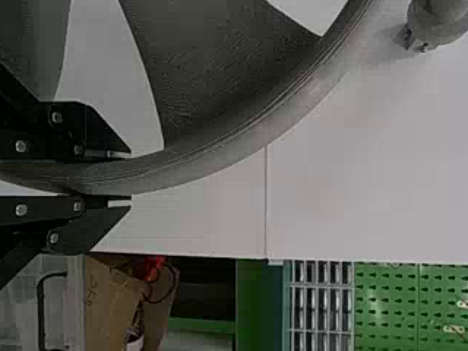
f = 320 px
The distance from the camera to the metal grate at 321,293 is 44 inches.
